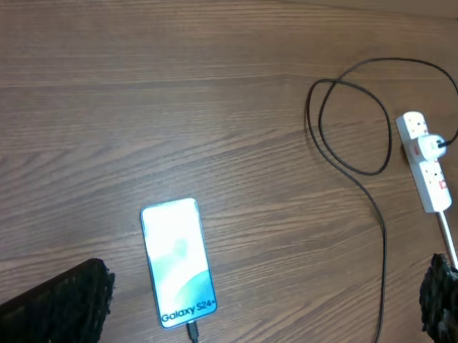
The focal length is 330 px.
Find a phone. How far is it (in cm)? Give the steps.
Location: (174, 245)
Opposite edges: (166, 202), (190, 320)
Size in pixels = sqrt((190 - 166)**2 + (320 - 202)**2) = 120 px
Actual size ~ 15.9 cm
Depth = focal length * actual size / size in pixels = 330 * 15.9 / 120 = 43.7 cm
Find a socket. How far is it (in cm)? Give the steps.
Location: (410, 123)
Opposite edges: (407, 112), (440, 210)
Size in pixels = sqrt((440 - 407)**2 + (210 - 112)**2) = 103 px
Actual size ~ 20.6 cm
Depth = focal length * actual size / size in pixels = 330 * 20.6 / 103 = 66.0 cm
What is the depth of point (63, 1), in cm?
46.7
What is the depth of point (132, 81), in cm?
48.1
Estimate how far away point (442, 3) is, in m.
0.791
